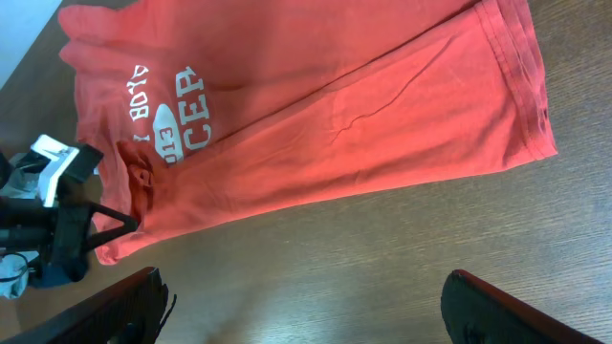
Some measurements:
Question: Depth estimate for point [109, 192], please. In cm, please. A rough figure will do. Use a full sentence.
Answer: In this image, the depth of point [109, 192] is roughly 52 centimeters.

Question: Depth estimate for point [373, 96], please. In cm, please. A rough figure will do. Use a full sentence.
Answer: In this image, the depth of point [373, 96] is roughly 31 centimeters.

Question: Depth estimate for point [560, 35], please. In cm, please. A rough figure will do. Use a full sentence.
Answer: In this image, the depth of point [560, 35] is roughly 24 centimeters.

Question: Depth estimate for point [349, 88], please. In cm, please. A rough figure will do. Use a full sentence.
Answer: In this image, the depth of point [349, 88] is roughly 32 centimeters.

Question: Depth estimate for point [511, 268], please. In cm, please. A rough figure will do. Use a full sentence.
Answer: In this image, the depth of point [511, 268] is roughly 27 centimeters.

